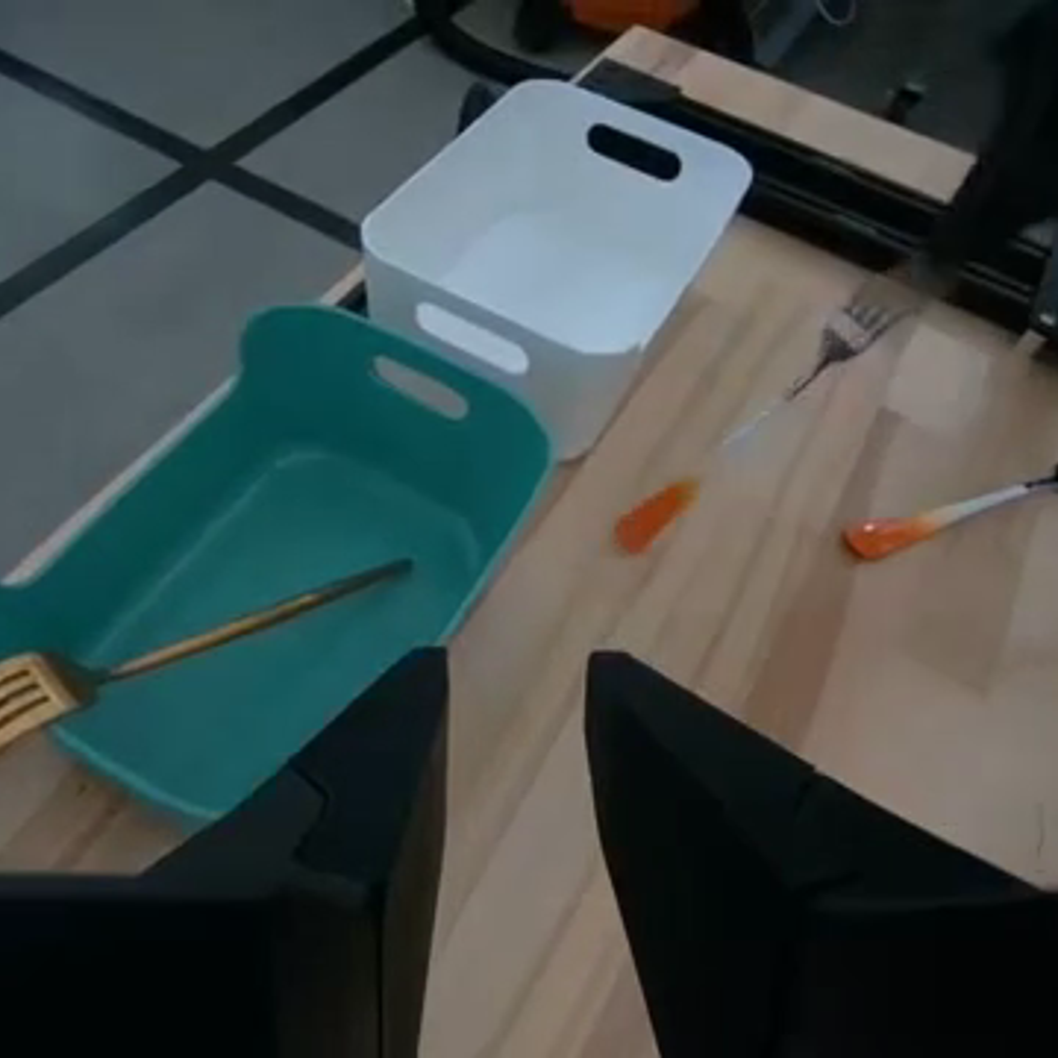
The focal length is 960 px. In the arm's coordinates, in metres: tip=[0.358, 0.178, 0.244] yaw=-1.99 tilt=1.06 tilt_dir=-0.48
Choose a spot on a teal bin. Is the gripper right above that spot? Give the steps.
Teal bin: pixel (74, 601)
Spot straight below the gripper: below the image
Error right in the image ~ -0.131 m
Error up in the image ~ 0.159 m
Image right, in the arm's axes = (cos(yaw), sin(yaw)) = (cos(-1.99), sin(-1.99)) = (-0.407, -0.913)
Image up, in the arm's axes = (-sin(yaw), cos(yaw)) = (0.913, -0.407)
Move = error right * image right + error up * image up = -0.131 * (-0.407, -0.913) + 0.159 * (0.913, -0.407) = (0.198, 0.055) m
Goal = tip + move = (0.358, 0.178) + (0.198, 0.055) = (0.556, 0.233) m
Distance to move = sqrt(0.198**2 + 0.055**2) = 0.205 m
Lined up (within 0.02 m)? 0.205 >= 0.02, so no
